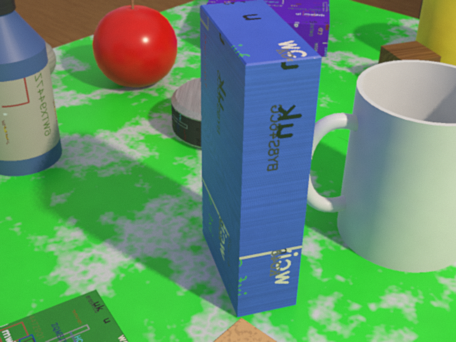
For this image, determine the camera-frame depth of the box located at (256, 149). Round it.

12 inches.

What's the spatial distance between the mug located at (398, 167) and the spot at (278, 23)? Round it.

5 inches.

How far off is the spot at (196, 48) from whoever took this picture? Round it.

29 inches.

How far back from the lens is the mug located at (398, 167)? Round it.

15 inches.

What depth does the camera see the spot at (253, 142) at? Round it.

12 inches.

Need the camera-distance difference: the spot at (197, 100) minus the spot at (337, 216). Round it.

3 inches.

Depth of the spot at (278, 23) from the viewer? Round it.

13 inches.

